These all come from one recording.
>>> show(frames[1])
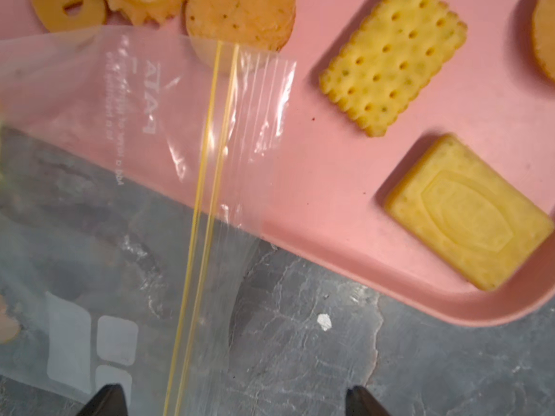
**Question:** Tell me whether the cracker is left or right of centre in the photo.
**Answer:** right

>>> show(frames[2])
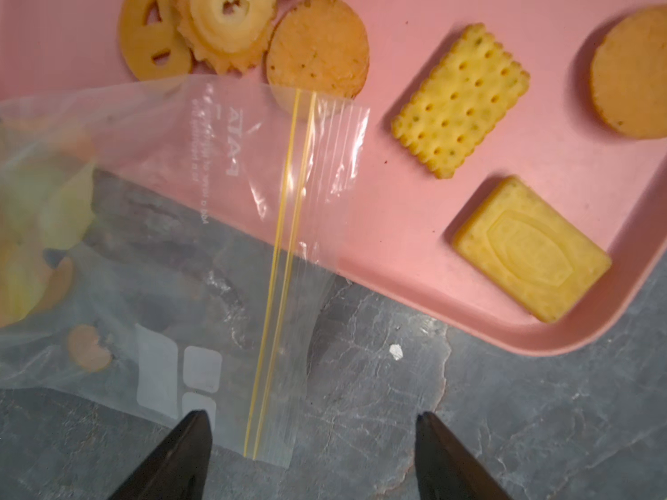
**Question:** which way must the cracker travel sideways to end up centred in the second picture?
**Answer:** left

